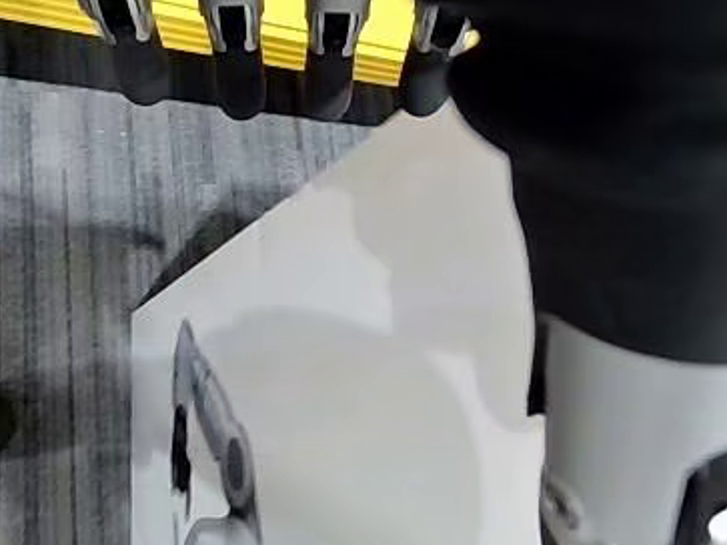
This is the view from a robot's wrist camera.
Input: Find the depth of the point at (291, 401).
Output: It's roughly 282 mm from the lens.
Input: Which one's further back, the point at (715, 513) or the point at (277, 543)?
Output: The point at (277, 543).
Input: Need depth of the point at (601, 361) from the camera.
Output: Depth: 69 mm.
